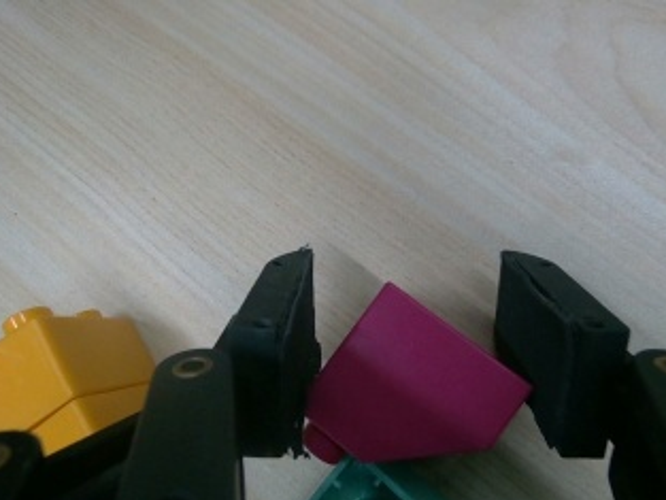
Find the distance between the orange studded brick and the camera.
About 9.1 cm.
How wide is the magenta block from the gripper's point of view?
About 2.7 cm.
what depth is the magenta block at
About 7.7 cm.
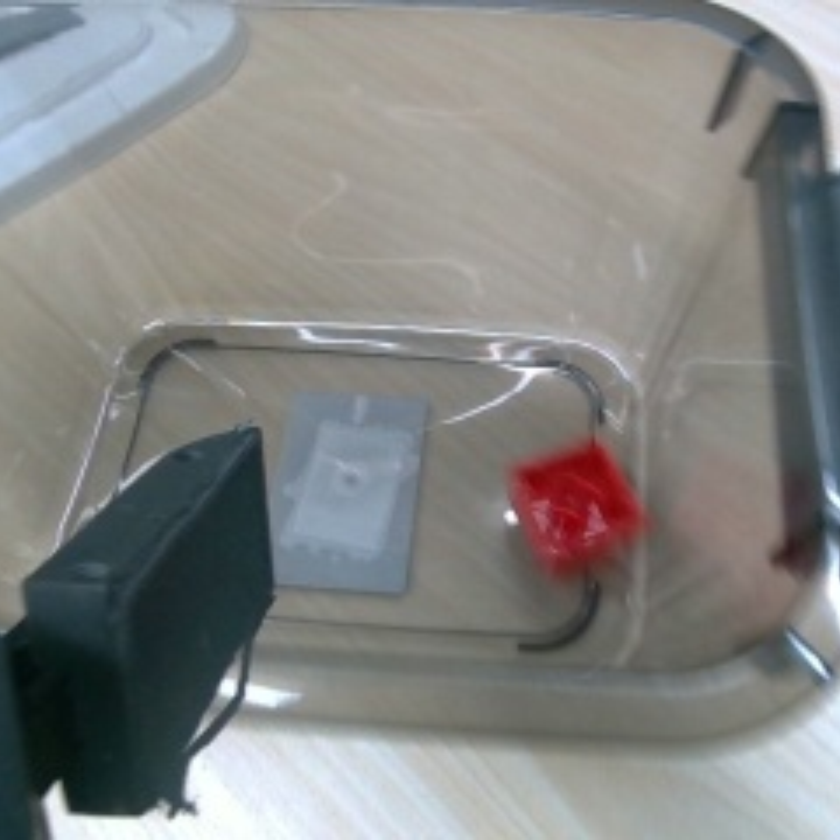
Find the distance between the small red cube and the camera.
About 24.3 cm.
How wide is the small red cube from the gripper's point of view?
About 3.6 cm.
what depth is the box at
About 14.9 cm.
